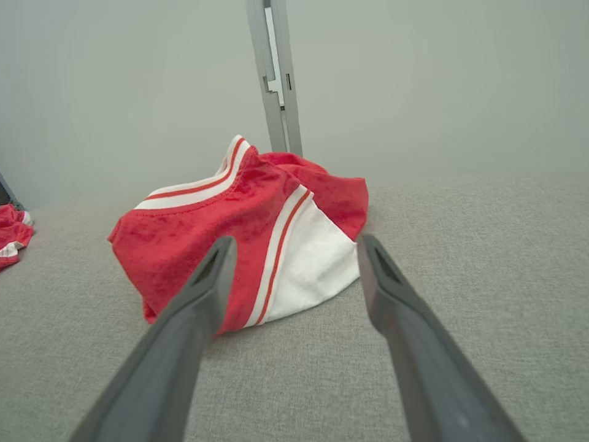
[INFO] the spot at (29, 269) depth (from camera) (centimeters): 35.6
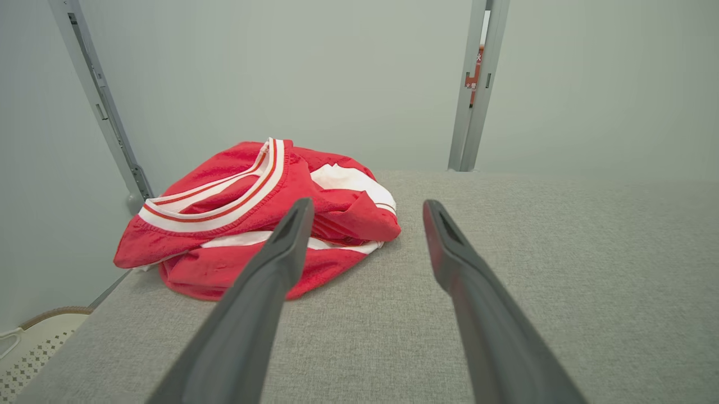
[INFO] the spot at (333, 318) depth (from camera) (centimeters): 22.8
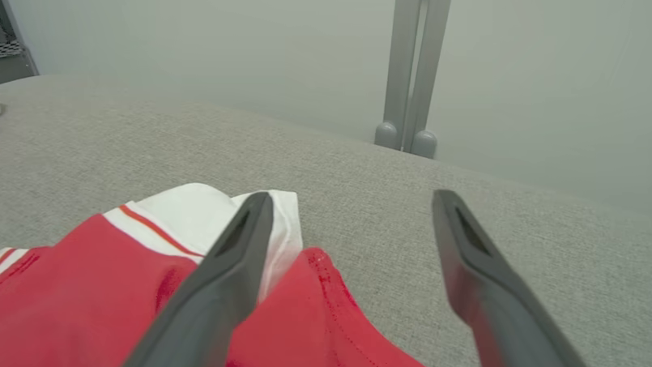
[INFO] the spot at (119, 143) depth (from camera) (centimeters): 37.9
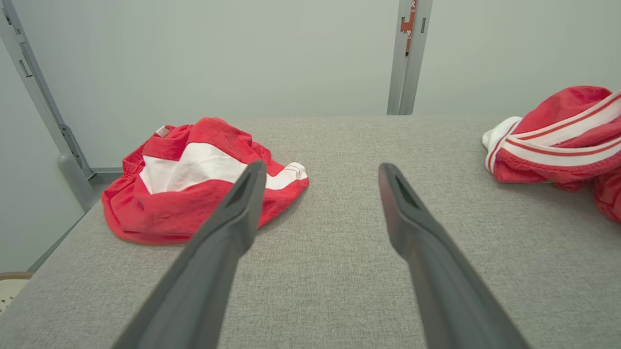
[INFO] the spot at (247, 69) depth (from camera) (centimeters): 72.7
